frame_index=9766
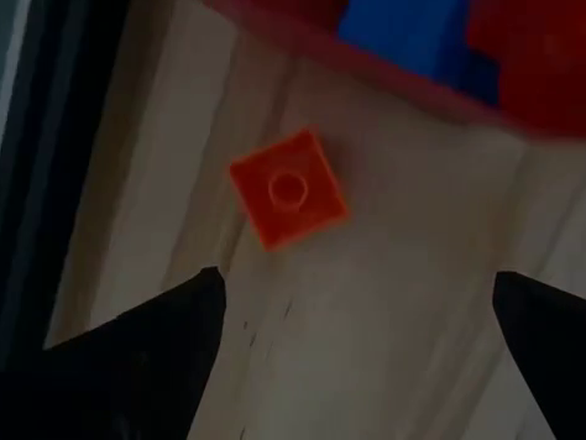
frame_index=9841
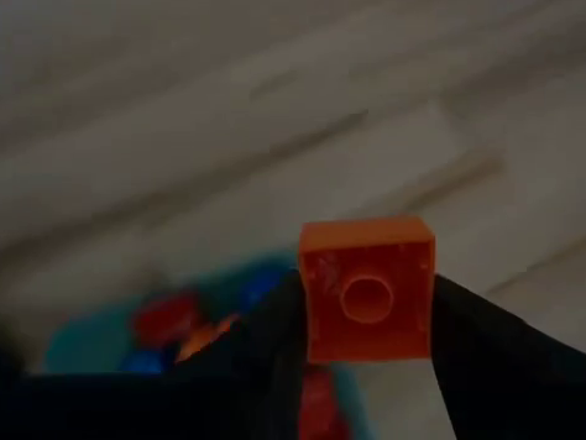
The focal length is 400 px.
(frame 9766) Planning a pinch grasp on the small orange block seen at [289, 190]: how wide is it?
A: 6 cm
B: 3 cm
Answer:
B: 3 cm
